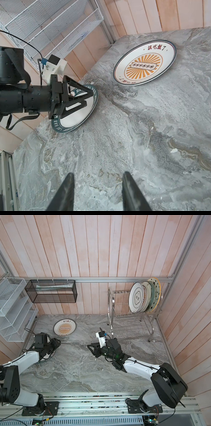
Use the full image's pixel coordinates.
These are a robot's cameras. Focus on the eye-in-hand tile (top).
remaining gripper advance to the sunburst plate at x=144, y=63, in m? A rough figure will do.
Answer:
0.40 m
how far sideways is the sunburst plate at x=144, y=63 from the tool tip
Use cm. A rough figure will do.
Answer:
16 cm right
